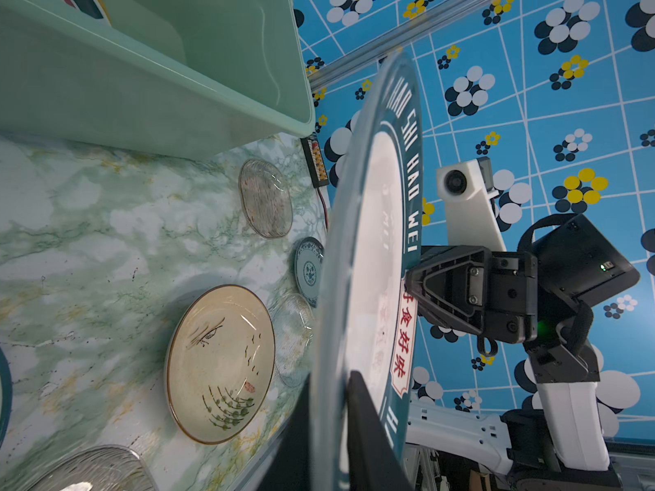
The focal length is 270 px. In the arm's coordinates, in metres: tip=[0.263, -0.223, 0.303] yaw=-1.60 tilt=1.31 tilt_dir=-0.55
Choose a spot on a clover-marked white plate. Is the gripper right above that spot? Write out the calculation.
Clover-marked white plate: pixel (221, 350)
Spot straight below the gripper: (4, 398)
Offset right in the image ≈ 0.196 m
Offset up in the image ≈ 0.054 m
Image right, in the arm's axes = (cos(yaw), sin(yaw)) = (cos(-1.60), sin(-1.60)) = (-0.029, -1.000)
Image up, in the arm's axes = (-sin(yaw), cos(yaw)) = (1.000, -0.029)
Move = offset right × image right + offset up × image up = 0.196 × (-0.029, -1.000) + 0.054 × (1.000, -0.029) = (0.048, -0.198) m
New position = tip + move = (0.263, -0.223) + (0.048, -0.198) = (0.311, -0.421) m
Length of the move = √(0.048² + (-0.198)²) = 0.204 m
Lined up (within 0.02 m)? 0.204 ≥ 0.02, so no
